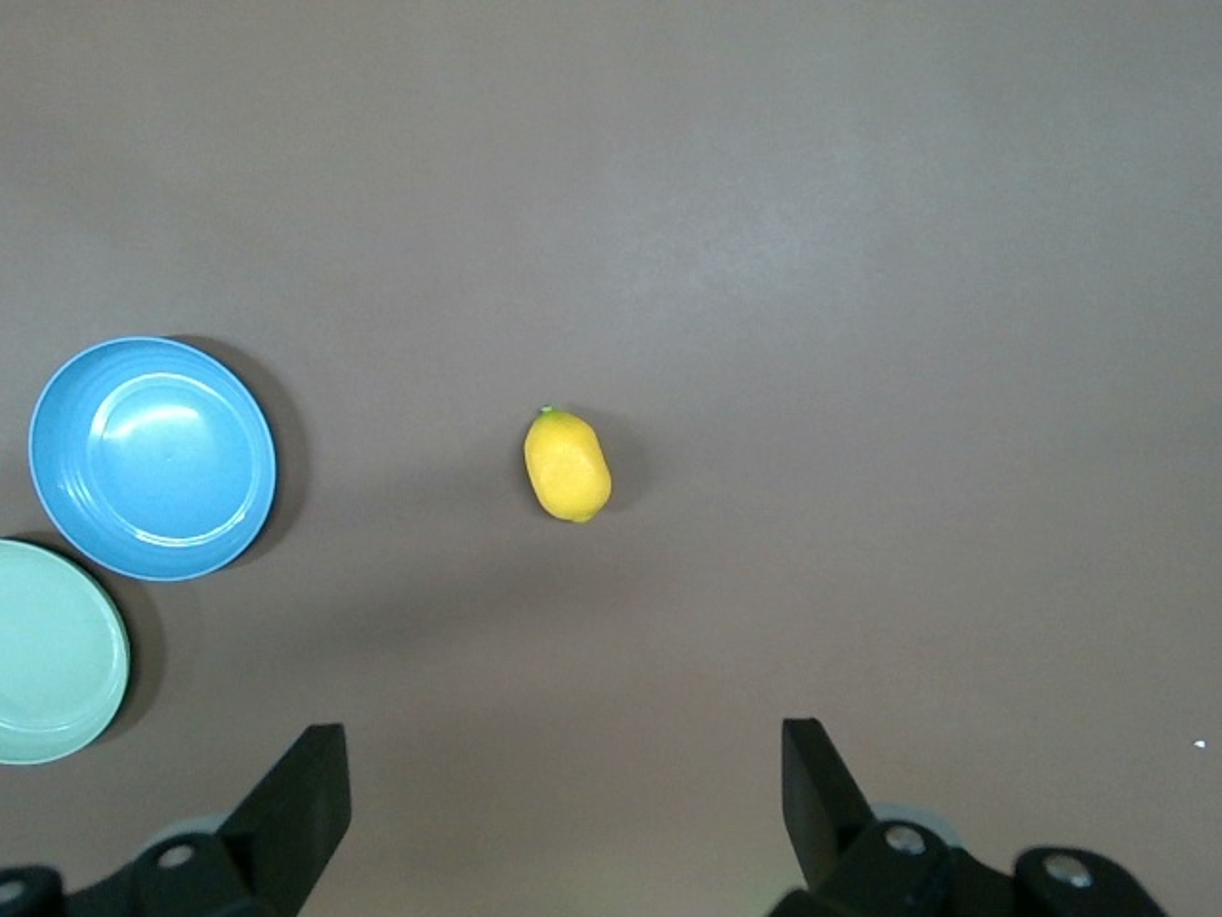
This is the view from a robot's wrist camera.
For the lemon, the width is 5.8 cm.
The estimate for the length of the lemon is 9.0 cm.
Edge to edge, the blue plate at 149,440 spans 19.2 cm.
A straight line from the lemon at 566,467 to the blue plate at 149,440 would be 34.6 cm long.
